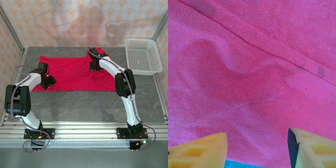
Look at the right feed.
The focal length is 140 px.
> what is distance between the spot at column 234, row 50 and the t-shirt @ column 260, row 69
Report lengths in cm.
2.7 cm
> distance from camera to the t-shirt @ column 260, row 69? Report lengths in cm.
11.8 cm
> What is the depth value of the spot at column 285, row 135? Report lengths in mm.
139 mm
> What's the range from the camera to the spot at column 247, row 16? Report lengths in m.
0.106 m
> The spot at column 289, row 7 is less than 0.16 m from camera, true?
Yes
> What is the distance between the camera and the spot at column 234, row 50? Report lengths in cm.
11.0 cm
